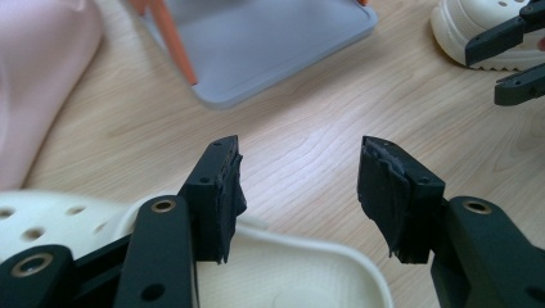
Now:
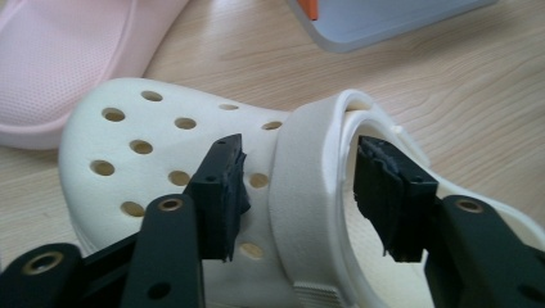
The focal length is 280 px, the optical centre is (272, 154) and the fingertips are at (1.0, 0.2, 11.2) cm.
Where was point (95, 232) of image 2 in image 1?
out of view
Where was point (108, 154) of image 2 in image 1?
out of view
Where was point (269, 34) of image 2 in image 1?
[156, 102]
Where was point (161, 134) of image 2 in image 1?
[5, 251]
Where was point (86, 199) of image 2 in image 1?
out of view
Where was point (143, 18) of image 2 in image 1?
[18, 118]
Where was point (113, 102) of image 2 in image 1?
out of view
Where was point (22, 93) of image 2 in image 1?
out of view
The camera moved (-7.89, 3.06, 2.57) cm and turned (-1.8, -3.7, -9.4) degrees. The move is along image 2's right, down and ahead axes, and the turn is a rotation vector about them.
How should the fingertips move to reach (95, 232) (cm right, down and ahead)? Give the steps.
In image 1: out of view, so can't triangulate
Estimated depth ~ 10.1 cm
Right of the camera = (x - centre x) * depth / focal length = (95 - 272) * 10.1 / 280 = -6.4 cm
Down from the camera = (y - centre y) * depth / focal length = (232 - 154) * 10.1 / 280 = 2.8 cm
Offset = (right, down, depth) - fingertips = (-6.4, 2.8, 10.1) - (1.0, 0.2, 11.2) = (-7.4, 2.6, -1.1) cm
Would closing now pinch that exact spot? no
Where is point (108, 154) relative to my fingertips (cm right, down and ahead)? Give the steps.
In image 1: out of view, so can't triangulate
Estimated depth ~ 10.7 cm
Right of the camera = (x - centre x) * depth / focal length = (108 - 272) * 10.7 / 280 = -6.3 cm
Down from the camera = (y - centre y) * depth / focal length = (154 - 154) * 10.7 / 280 = 0.0 cm
Offset = (right, down, depth) - fingertips = (-6.3, 0.0, 10.7) - (1.0, 0.2, 11.2) = (-7.3, -0.2, -0.5) cm
Would closing now pinch that exact spot? no
